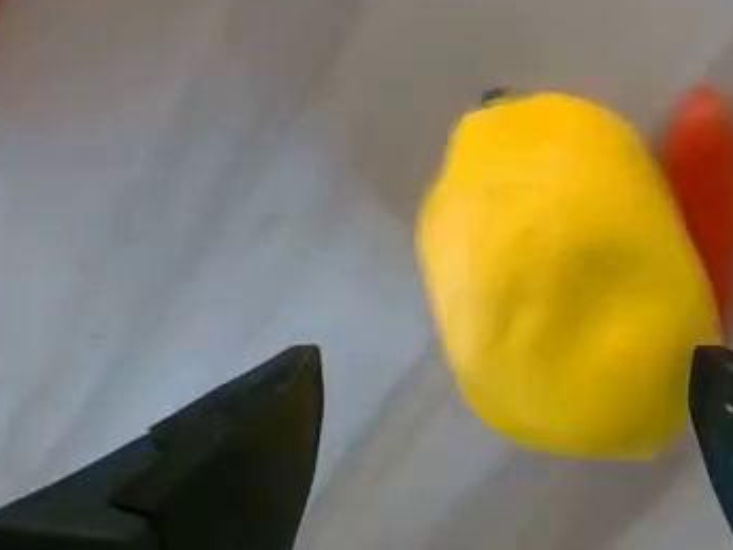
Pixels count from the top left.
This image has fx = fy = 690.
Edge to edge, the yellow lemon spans 4.3 centimetres.
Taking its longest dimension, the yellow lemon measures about 6.3 centimetres.
